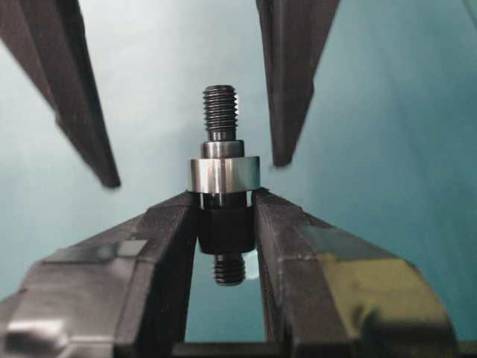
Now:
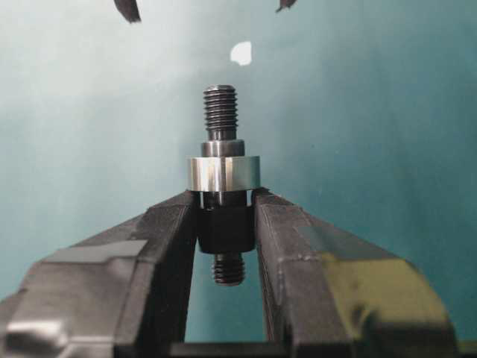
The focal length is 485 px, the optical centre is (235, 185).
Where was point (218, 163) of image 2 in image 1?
moved
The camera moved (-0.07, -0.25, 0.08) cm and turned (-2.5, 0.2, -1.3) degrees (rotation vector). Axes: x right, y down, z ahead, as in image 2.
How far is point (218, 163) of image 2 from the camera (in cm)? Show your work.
Match in image 1: it moved, so can't triangulate
Depth by eye ≈ 14.9 cm
